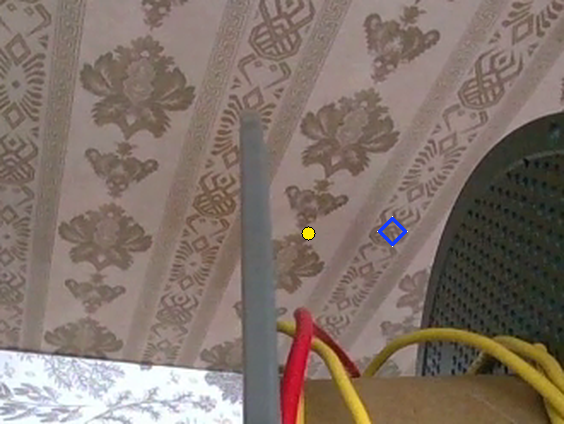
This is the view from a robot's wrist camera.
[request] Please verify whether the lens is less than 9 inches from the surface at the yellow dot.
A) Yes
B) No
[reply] B
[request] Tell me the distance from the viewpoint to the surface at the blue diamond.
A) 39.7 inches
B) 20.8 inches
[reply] B
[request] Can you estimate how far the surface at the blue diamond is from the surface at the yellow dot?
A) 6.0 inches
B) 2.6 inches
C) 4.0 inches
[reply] B
